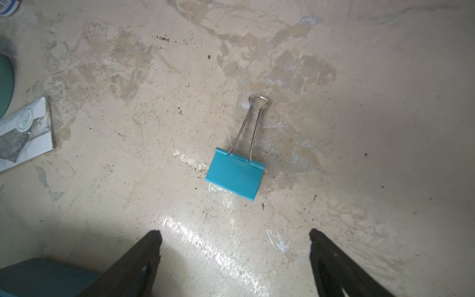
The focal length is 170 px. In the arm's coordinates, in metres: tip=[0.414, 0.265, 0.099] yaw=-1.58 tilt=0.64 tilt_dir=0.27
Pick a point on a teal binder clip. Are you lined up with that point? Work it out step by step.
Teal binder clip: at (235, 172)
Spot straight below the gripper: (251, 210)
Gap right in the picture ≈ -0.013 m
Gap up in the picture ≈ 0.037 m
Picture right, in the arm's axes = (cos(yaw), sin(yaw)) = (cos(-1.58), sin(-1.58)) = (-0.009, -1.000)
Picture up, in the arm's axes = (-sin(yaw), cos(yaw)) = (1.000, -0.009)
Move = gap right × picture right + gap up × picture up = -0.013 × (-0.009, -1.000) + 0.037 × (1.000, -0.009) = (0.037, 0.013) m
Target = tip + move = (0.414, 0.265) + (0.037, 0.013) = (0.451, 0.278) m
Distance to move = √(0.037² + 0.013²) = 0.039 m
Lined up (within 0.02 m)? 0.039 ≥ 0.02, so no
